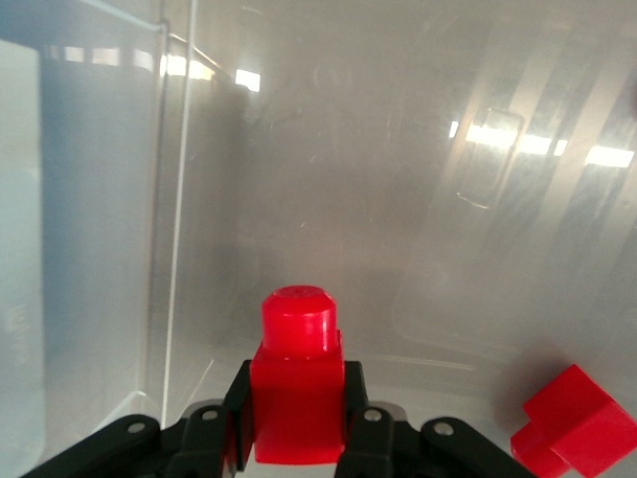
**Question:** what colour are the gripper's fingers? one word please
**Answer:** black

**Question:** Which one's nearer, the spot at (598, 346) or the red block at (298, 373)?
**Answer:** the red block at (298, 373)

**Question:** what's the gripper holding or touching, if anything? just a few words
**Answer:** a red block with a rounded peg

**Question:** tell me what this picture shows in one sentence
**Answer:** a black gripper has a red block with a rounded peg between its fingers, with another red piece off to the right, inside what looks like a scuffed, see-through plastic bin.

